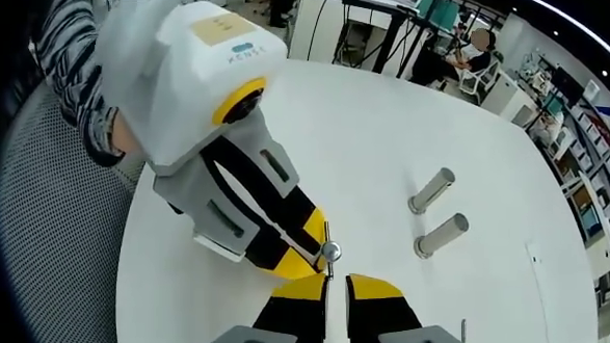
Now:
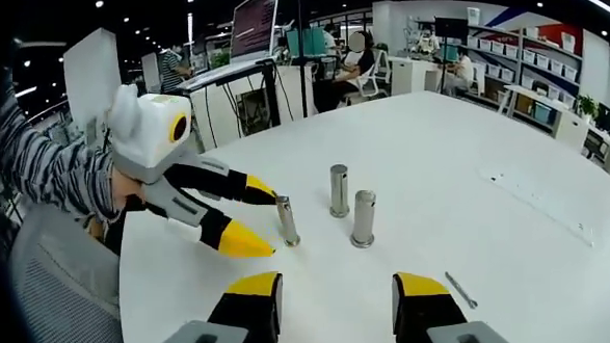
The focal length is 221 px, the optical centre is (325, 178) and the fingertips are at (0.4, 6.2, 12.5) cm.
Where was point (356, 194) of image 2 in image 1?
[455, 215]
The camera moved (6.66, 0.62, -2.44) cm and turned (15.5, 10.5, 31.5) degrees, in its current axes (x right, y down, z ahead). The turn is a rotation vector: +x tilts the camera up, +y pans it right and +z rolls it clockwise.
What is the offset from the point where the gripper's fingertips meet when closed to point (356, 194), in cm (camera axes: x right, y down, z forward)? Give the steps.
Same point in image 1: (455, 215)
Lens distortion: too large to triangulate
Depth by eye ≈ 20.5 cm
Right of the camera = (x − centre x) × depth ÷ focal length = (356 − 325) × 20.5 ÷ 221 = 2.9 cm
Down from the camera = (y − centre y) × depth ÷ focal length = (194 − 178) × 20.5 ÷ 221 = 1.5 cm
Offset = (right, down, depth) − fingertips = (2.9, 1.5, 20.5) − (0.4, 6.2, 12.5) = (2.5, -4.7, 8.0) cm
Between the fingers? no
